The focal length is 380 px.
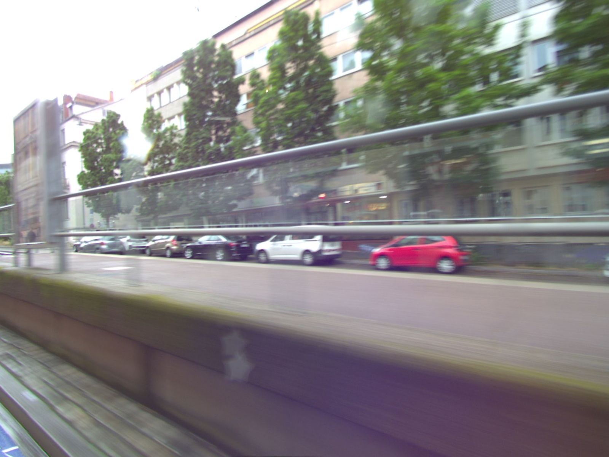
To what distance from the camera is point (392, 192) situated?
1.80 metres

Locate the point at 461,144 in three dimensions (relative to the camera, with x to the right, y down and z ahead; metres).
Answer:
(5.82, -3.03, 14.58)

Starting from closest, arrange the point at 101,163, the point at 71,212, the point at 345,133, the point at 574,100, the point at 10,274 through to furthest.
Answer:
the point at 574,100 < the point at 345,133 < the point at 10,274 < the point at 101,163 < the point at 71,212

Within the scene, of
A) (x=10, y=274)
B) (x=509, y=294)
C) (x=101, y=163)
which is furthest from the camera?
(x=101, y=163)

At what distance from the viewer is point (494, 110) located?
4.79 feet

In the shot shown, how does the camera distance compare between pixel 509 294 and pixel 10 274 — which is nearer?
pixel 10 274

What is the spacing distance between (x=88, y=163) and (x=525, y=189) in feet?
113

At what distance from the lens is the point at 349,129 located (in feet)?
5.85

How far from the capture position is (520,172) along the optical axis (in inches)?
703

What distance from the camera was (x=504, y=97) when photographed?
148 cm

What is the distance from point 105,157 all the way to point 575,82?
40264 mm

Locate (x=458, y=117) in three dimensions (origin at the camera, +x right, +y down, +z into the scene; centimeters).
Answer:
(61, -43, 154)

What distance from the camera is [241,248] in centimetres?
1990

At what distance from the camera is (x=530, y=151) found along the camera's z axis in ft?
57.8

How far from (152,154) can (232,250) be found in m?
16.1

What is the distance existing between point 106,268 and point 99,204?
109 feet

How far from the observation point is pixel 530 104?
141 centimetres

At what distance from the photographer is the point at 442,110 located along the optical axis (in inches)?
63.5

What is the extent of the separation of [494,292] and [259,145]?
7.76m

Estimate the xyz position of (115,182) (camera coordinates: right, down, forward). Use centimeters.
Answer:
(-170, -41, 332)

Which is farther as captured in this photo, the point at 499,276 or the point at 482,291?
the point at 482,291

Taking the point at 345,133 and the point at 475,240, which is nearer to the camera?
the point at 345,133

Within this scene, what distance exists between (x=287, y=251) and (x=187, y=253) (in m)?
7.65
